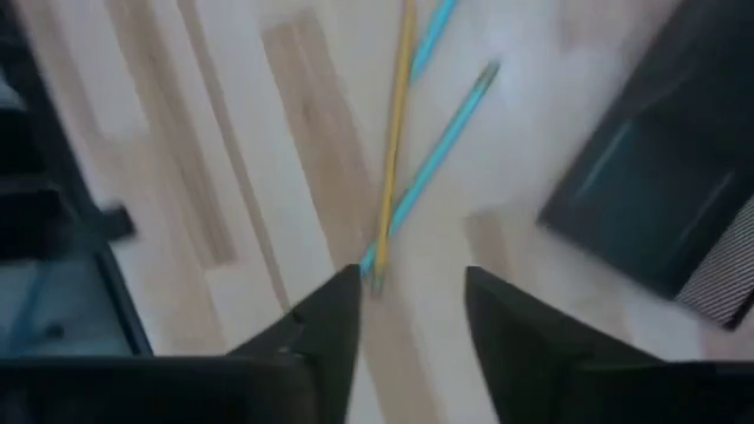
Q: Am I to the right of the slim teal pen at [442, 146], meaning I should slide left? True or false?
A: false
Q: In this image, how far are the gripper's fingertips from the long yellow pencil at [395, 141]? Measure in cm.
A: around 14.6cm
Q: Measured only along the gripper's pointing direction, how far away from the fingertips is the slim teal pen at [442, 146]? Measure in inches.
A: around 5.7in
